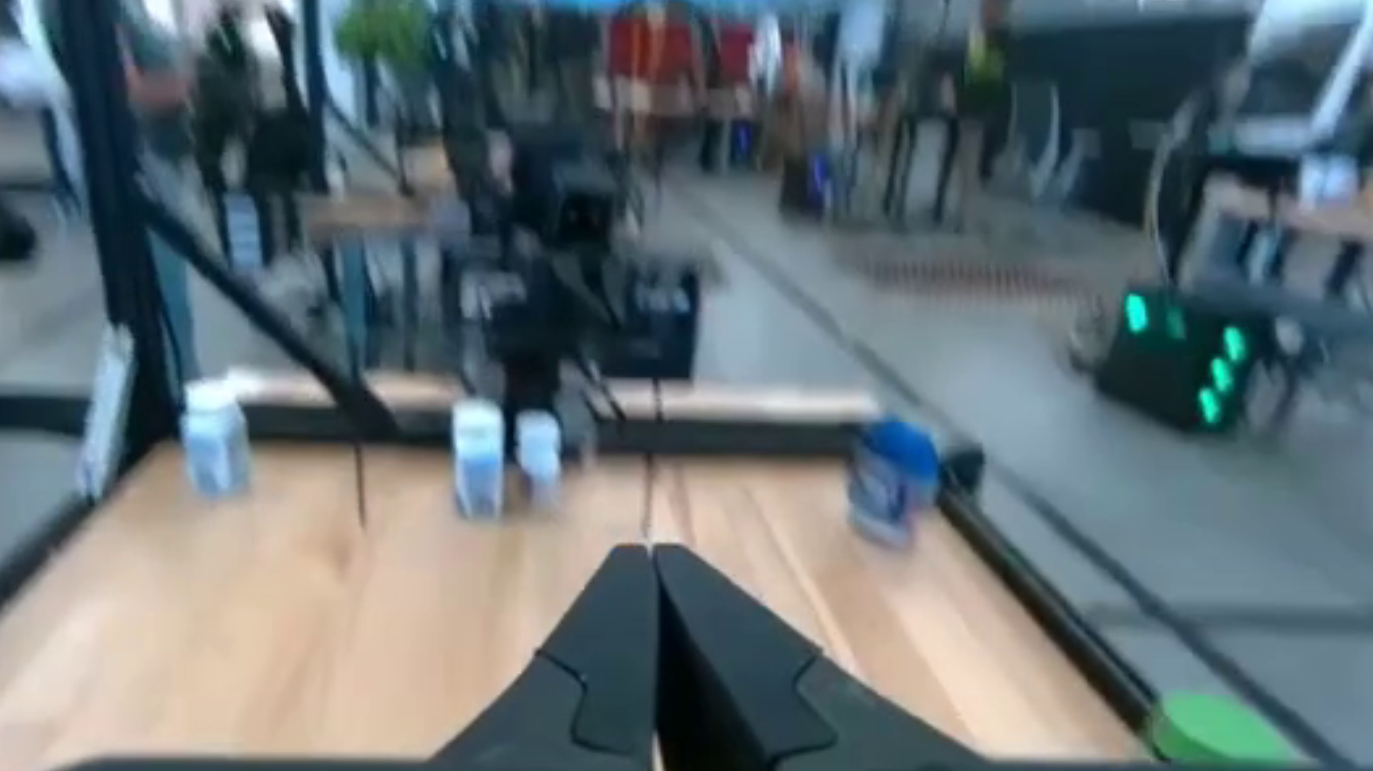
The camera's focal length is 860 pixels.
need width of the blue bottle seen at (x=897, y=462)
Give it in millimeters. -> 68
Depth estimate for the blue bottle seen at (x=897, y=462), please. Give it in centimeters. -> 67.8
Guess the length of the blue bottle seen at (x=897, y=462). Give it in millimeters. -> 96
